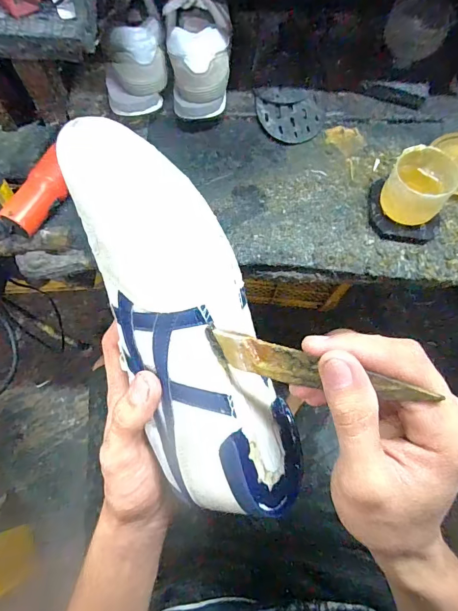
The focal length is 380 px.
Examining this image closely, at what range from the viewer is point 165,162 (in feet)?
0.90

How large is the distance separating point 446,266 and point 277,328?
0.21m

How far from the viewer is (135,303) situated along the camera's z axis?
8.94 inches

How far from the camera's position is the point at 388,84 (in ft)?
1.70

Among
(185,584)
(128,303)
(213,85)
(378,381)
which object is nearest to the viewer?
(378,381)

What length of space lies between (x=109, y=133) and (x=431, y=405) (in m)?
0.25

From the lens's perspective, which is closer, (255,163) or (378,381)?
(378,381)

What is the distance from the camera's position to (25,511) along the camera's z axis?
94.3cm

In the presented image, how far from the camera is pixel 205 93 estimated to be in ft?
1.54

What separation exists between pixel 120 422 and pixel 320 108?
48.9 cm

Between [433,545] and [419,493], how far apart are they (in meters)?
0.06

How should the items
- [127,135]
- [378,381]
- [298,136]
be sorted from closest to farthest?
1. [378,381]
2. [127,135]
3. [298,136]

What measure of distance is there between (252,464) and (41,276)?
358 mm

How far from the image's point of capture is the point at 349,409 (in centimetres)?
18.4

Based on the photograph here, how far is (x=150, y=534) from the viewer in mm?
280

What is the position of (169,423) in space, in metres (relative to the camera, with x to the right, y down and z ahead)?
(-0.037, 0.074, 0.238)

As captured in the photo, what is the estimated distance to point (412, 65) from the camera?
500 millimetres

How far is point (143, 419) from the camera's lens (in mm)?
232

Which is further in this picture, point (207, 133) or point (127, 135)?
point (207, 133)

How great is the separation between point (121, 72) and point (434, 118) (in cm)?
42.0

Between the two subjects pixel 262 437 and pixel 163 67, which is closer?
pixel 262 437

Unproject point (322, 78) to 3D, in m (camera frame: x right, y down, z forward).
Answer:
(0.130, -0.313, 0.524)

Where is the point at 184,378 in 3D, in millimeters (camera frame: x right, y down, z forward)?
(-27, 45, 232)
